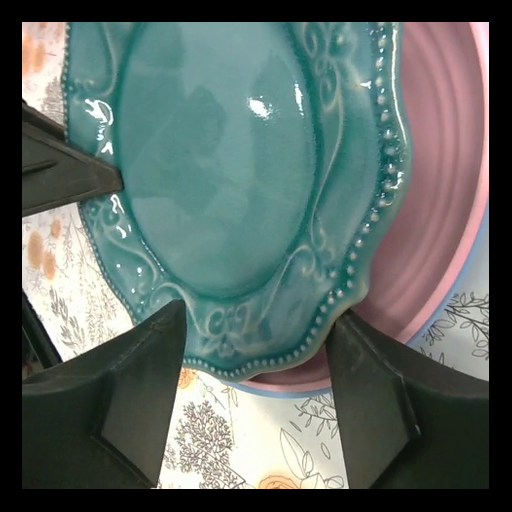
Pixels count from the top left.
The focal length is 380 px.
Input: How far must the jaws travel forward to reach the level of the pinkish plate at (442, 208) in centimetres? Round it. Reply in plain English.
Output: The fingertips would draw level with the pinkish plate at (442, 208) after a forward move of 2 centimeters.
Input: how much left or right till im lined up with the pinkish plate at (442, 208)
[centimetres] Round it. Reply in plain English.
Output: Measured sideways from the fingers, the position of the pinkish plate at (442, 208) is 7 centimeters right.
